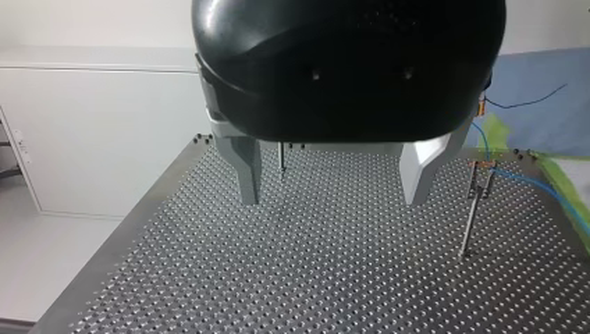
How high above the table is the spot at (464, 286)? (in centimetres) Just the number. 0.0
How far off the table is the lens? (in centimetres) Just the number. 46.3
